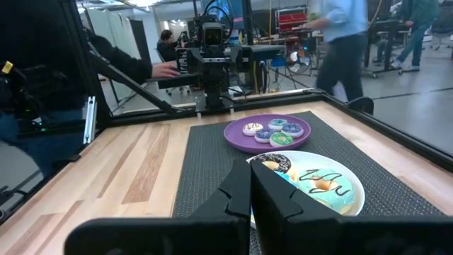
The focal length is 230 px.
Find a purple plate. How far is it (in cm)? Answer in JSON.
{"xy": [265, 117], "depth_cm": 62.0}
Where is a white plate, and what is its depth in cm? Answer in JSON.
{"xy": [306, 160], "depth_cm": 41.4}
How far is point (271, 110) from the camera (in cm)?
72.4
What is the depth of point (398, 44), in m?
3.449
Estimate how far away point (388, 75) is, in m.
3.608
